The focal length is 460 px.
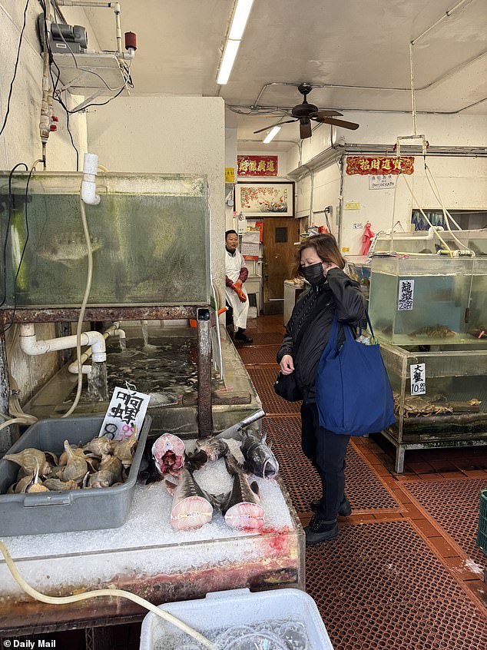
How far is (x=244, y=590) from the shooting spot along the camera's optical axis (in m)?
1.22

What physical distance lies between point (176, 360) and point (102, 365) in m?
0.69

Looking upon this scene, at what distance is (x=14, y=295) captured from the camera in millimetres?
1686

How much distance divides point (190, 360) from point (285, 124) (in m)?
5.81

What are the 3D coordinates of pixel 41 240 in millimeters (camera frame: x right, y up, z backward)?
(-738, 309, -1660)

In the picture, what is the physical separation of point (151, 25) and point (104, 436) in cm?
411

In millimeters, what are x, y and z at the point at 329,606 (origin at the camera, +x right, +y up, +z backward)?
(379, -1246, -2016)

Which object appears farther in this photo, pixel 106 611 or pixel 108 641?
pixel 108 641

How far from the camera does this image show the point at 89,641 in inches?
56.4

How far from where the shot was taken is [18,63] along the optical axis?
192 cm

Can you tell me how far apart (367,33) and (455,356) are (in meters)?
3.22

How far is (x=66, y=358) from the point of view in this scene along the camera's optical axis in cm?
277

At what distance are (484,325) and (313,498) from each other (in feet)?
6.33

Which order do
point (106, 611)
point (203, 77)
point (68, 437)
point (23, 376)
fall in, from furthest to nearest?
point (203, 77)
point (23, 376)
point (68, 437)
point (106, 611)

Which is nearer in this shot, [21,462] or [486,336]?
[21,462]

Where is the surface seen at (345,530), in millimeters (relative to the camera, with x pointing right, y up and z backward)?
(571, -1152, -2555)

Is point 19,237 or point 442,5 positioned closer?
point 19,237

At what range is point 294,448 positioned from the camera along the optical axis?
3.57 m

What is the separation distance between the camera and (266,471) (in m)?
1.60

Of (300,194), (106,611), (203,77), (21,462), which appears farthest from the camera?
(300,194)

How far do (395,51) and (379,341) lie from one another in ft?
10.6

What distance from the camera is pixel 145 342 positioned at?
3184mm

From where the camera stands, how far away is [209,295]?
1784mm
